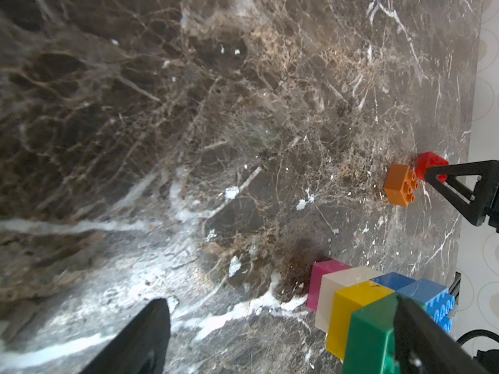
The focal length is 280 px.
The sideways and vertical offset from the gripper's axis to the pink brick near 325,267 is 0.032 m to the right and 0.075 m down.
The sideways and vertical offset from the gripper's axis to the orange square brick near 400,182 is 0.125 m to the right and 0.068 m down.
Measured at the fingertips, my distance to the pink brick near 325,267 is 0.120 m.
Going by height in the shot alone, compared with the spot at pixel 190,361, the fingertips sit higher.
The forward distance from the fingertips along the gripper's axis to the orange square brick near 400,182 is 0.188 m.
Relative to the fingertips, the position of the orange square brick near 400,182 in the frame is higher.
